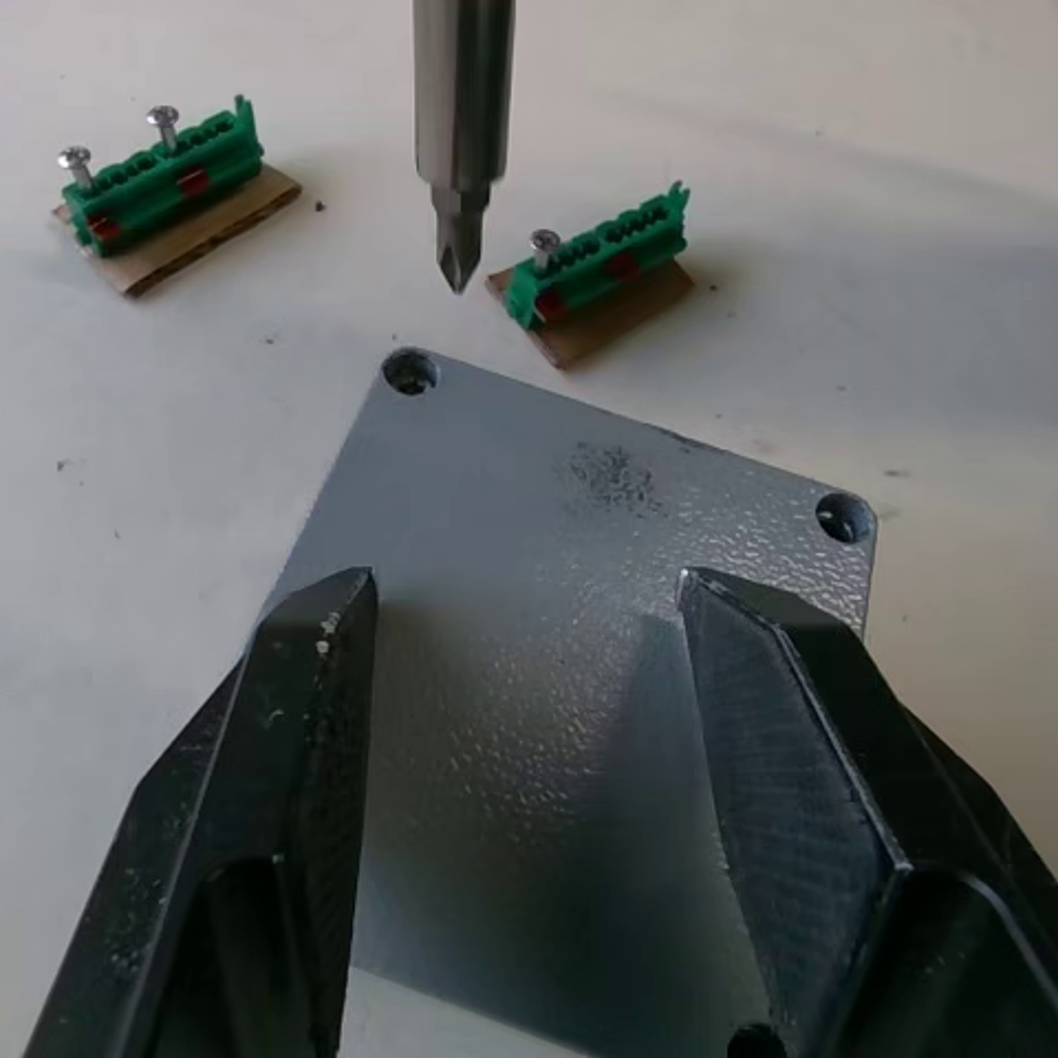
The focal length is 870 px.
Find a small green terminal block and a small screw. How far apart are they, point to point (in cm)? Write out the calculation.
Small green terminal block: at (565, 276), depth: about 18.5 cm
Small screw: at (76, 159), depth: about 17.6 cm
Offset across the image: about 10.3 cm
Depth offset = 18.5 - 17.6 = 0.9 cm
Distance = sqrt(offset across the image^2 + depth offset^2) = sqrt(10.3^2 + 0.9^2) = 10.3 cm
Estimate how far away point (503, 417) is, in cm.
11.5
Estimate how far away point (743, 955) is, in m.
0.08
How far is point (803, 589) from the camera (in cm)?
10.8
